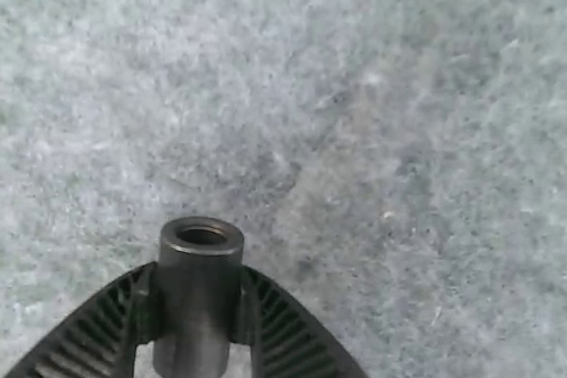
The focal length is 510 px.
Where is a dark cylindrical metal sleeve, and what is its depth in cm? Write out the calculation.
Location: (200, 248)
Edge pixels: (162, 298), (236, 305)
Size in pixels = √((236 − 162)² + (305 − 298)²) = 74 px
Actual size ≈ 1.7 cm
Depth = focal length × actual size / size in pixels = 510 × 1.7 / 74 = 11.7 cm
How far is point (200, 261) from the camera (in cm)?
10.9
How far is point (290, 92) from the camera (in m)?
0.13
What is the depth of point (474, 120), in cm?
13.1
